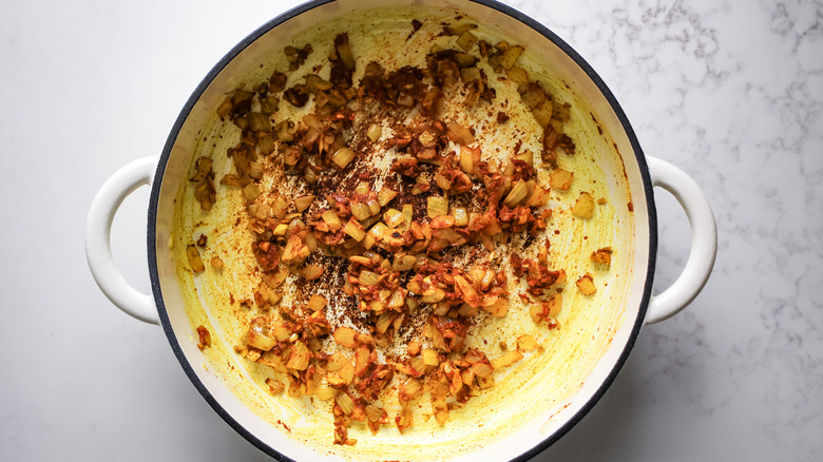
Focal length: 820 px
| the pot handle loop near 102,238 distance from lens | 19.8 inches |
